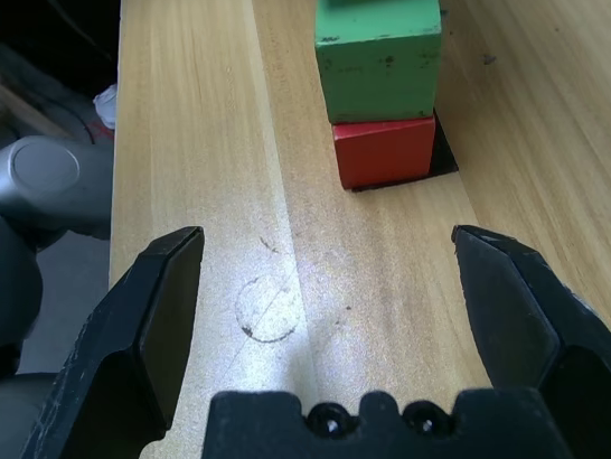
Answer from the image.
ok so the green block at column 378, row 40 and the red block at column 384, row 150, which one is further away from the camera in this shot
The red block.

How far off is point column 57, row 299 from whoever took this picture?
Around 104.4 cm.

How far is the red block at column 384, row 150 from point column 602, row 40?
~13.6 cm

What's the depth of point column 132, row 395 in this frame?
8.4 cm from the camera.

Between point column 602, row 40 and point column 524, row 274, which is nearer the lens?
Point column 524, row 274 is closer to the camera.

How far off is the green block at column 378, row 40 from point column 109, row 399?
approx 12.3 cm

